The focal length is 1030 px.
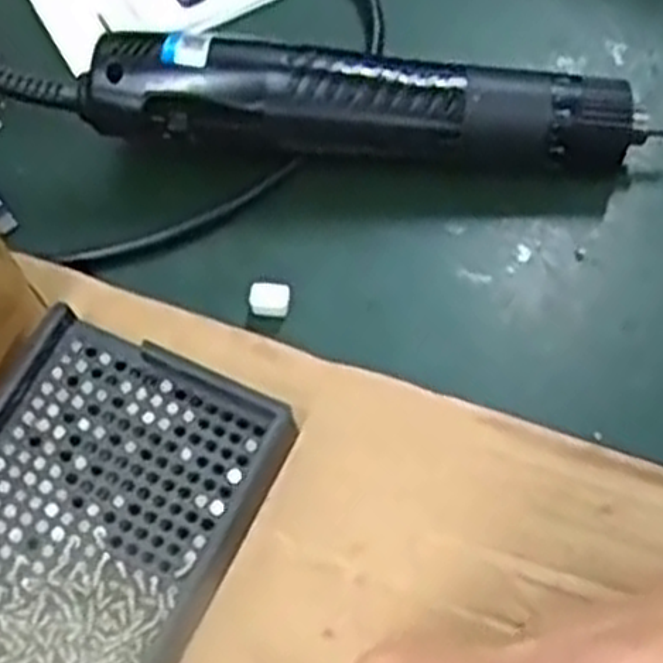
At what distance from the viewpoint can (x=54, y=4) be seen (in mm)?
444

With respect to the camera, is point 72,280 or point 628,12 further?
point 628,12

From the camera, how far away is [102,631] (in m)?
0.31

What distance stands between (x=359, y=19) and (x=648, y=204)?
0.14m

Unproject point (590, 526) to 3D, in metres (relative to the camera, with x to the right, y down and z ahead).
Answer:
(0.085, 0.064, 0.336)

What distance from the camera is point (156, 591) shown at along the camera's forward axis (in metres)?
0.32

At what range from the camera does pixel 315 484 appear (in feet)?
1.14

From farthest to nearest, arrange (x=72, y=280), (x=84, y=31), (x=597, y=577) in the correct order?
1. (x=84, y=31)
2. (x=72, y=280)
3. (x=597, y=577)

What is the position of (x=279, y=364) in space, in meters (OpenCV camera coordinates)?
(-0.018, 0.012, 0.364)

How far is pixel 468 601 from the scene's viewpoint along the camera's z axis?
32.9 cm

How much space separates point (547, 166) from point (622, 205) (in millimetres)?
37

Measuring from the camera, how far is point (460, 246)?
0.39 meters

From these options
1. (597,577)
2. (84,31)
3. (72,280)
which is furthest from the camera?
(84,31)

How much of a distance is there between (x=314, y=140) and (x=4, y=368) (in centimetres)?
13.5

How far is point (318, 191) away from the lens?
39.6 cm

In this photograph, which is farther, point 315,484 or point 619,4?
point 619,4

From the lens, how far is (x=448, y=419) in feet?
1.16

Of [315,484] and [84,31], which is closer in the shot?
[315,484]

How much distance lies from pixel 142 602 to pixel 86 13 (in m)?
0.25

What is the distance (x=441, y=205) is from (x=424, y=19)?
0.307ft

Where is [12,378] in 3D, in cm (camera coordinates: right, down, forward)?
(-10.6, 1.6, 34.7)

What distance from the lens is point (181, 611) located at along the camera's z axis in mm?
314

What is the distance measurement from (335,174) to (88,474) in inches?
5.70
